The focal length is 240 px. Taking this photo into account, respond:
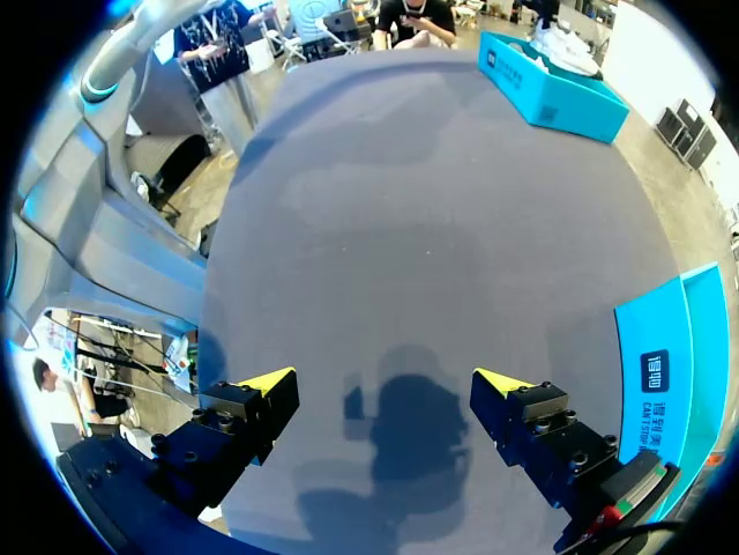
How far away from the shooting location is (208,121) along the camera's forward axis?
5.073 ft

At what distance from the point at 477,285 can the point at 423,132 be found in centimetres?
30.0

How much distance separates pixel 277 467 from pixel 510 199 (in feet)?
1.65

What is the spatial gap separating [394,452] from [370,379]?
9.3 cm

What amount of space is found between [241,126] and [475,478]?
6.052ft

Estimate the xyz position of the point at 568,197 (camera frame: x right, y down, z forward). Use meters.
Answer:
(0.315, -0.150, 0.310)

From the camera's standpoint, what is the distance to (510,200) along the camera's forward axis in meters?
0.32

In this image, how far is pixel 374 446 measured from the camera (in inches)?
9.19

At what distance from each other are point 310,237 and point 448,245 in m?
0.19

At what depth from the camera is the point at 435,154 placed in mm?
358

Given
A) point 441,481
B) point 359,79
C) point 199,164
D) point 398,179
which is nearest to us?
point 441,481

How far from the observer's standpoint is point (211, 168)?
65.21 inches

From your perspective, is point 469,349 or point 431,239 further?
point 431,239

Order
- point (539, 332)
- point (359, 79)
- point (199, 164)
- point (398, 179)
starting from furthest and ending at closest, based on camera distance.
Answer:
point (199, 164) → point (359, 79) → point (398, 179) → point (539, 332)

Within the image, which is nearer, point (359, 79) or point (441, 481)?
point (441, 481)

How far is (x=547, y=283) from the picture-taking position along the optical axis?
271mm

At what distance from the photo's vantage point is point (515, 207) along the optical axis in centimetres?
31.2

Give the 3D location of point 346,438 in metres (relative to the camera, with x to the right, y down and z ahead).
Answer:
(-0.045, 0.179, 0.239)

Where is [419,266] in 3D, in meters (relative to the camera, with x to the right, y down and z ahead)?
(0.042, -0.022, 0.297)

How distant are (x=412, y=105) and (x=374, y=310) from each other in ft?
1.44

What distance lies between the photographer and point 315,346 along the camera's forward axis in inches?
10.96

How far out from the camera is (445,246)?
30.2cm
